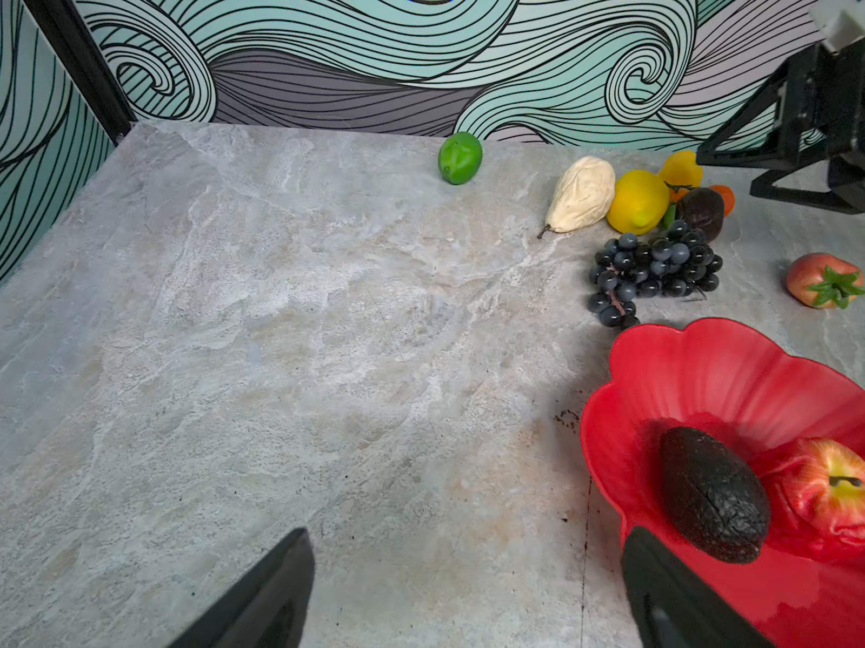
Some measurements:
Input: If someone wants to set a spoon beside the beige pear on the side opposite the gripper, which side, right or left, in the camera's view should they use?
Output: right
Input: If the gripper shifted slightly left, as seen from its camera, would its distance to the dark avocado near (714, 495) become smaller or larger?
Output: larger
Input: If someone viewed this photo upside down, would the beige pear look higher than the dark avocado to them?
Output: no
